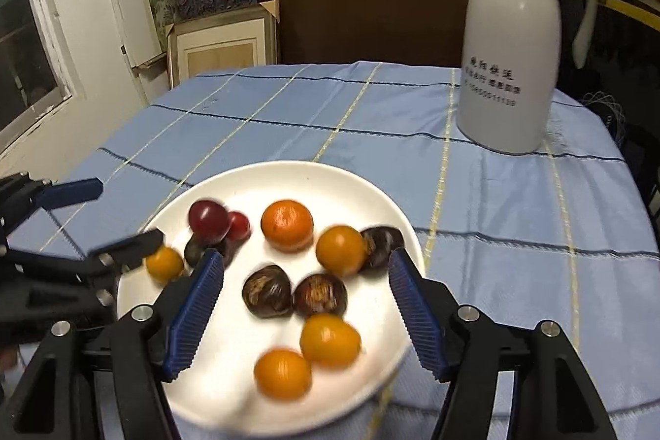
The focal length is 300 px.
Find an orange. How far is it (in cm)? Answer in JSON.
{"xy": [287, 223], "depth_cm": 24.7}
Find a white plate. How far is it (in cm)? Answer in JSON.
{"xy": [216, 394], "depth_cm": 16.8}
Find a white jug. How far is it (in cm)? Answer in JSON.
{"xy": [511, 32], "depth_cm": 25.2}
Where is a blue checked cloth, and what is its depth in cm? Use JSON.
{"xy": [536, 236], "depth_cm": 23.3}
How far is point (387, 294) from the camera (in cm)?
21.7
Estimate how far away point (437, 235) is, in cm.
26.2
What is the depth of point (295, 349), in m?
0.195
